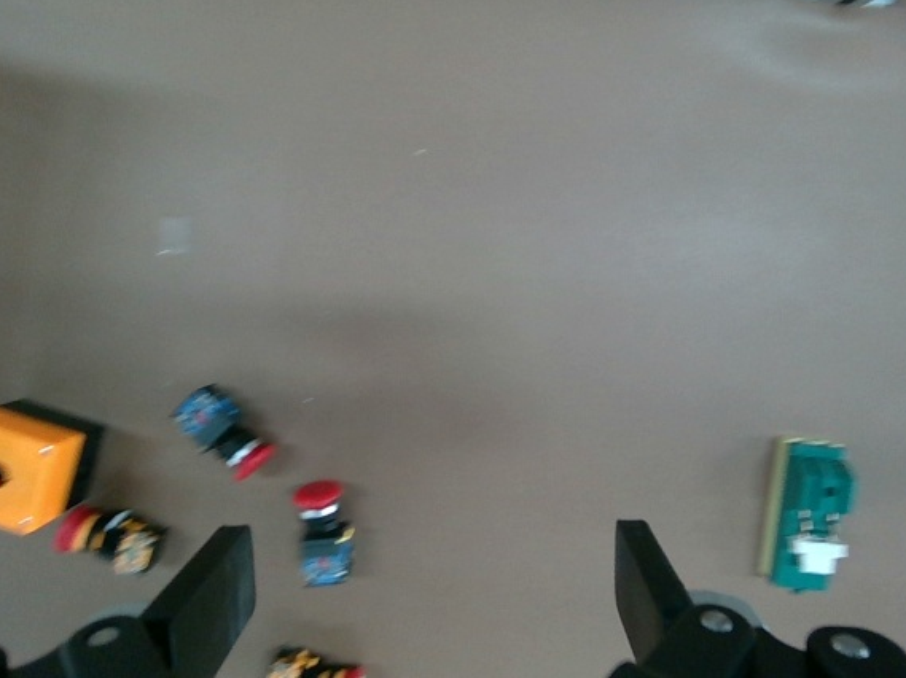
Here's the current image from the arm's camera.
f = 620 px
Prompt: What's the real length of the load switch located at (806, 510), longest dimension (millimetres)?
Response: roughly 121mm

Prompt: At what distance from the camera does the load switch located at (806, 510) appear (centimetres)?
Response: roughly 47.8cm

